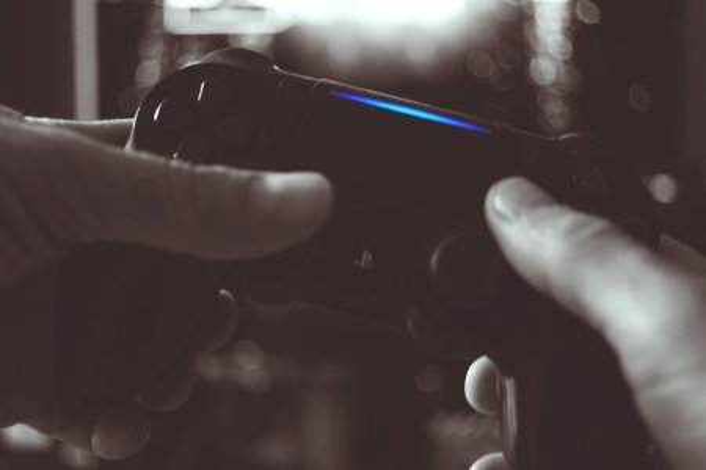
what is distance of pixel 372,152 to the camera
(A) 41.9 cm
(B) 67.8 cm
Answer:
(A) 41.9 cm
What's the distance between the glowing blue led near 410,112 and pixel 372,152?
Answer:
1.7 cm
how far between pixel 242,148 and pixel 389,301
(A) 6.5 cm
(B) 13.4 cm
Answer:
(A) 6.5 cm
